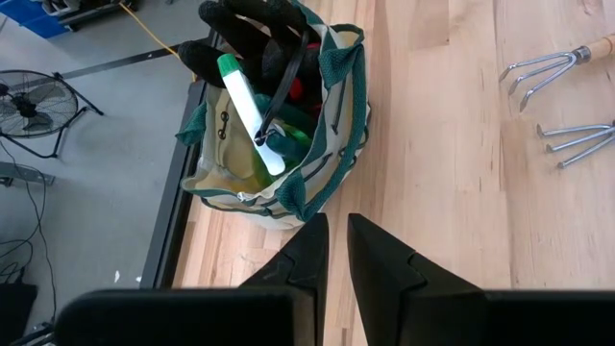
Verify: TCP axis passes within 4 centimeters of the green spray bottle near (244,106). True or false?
false

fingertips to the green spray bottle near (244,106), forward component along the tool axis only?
approx. 125 millimeters

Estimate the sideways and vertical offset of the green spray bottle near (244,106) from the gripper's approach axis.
left by 57 millimeters, up by 27 millimeters

